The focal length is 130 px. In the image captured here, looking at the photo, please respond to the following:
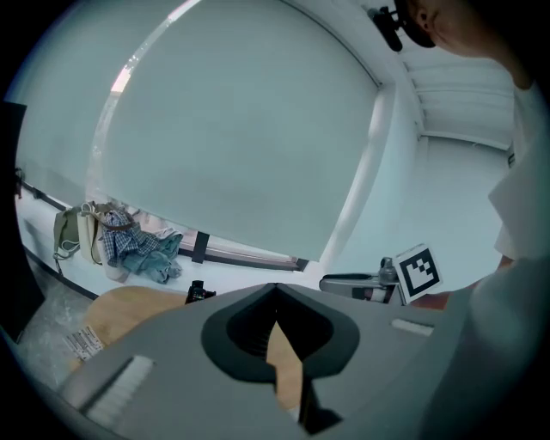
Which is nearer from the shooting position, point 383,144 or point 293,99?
point 293,99

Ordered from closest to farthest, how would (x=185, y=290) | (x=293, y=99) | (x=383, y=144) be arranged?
(x=185, y=290)
(x=293, y=99)
(x=383, y=144)

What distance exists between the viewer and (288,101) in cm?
60.6

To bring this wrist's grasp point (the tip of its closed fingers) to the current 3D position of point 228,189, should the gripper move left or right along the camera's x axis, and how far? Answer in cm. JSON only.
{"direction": "left", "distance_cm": 26.1}

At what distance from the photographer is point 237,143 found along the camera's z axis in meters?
0.608

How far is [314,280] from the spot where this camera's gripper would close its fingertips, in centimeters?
113.3

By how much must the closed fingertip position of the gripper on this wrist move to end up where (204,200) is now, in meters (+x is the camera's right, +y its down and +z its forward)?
(-0.384, -0.155, 0.538)

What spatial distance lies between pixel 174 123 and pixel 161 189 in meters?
0.345

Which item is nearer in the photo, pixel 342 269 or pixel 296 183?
pixel 296 183

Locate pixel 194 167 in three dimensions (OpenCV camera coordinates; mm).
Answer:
(-406, -266, 572)

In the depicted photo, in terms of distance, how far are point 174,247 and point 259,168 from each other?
2.275 feet

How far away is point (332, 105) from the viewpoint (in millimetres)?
698

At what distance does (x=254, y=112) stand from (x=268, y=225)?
2.189 ft

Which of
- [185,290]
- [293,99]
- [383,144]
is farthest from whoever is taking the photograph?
[383,144]

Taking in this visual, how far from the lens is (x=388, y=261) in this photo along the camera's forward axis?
18.3 cm

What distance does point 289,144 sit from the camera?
703mm

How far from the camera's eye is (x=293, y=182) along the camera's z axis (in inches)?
31.27

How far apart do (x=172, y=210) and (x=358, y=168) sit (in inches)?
54.21

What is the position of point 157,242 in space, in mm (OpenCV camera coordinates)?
(-591, 119, 520)

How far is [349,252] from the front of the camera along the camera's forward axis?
942 millimetres

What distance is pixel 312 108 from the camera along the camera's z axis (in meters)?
0.666

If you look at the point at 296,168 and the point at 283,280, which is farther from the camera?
the point at 283,280

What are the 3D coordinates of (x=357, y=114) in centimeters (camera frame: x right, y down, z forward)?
(68.3, -87.0, 79.3)

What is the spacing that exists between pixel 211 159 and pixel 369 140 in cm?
126.4

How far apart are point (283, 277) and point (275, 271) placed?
89 millimetres

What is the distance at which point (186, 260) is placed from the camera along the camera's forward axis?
0.728m

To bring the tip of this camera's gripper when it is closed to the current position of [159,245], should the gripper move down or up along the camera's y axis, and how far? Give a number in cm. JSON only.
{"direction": "down", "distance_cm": 8.3}
